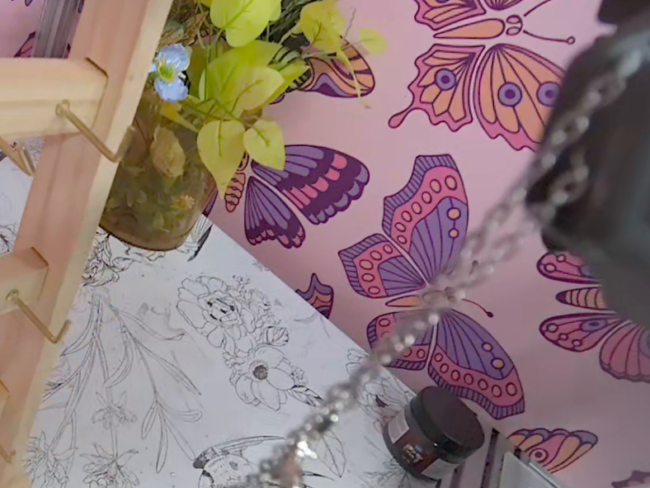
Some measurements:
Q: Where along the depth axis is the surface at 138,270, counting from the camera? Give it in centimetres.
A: Roughly 57.2 cm from the viewpoint.
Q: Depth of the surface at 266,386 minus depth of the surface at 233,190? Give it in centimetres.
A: My estimate is -20.7 cm.
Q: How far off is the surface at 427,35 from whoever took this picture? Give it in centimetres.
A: Its depth is about 64.5 cm.
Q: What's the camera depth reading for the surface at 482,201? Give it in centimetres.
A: I'd estimate 66.4 cm.
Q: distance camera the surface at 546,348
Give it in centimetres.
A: 68.0 cm, roughly.
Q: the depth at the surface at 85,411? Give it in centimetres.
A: Maybe 40.0 cm.
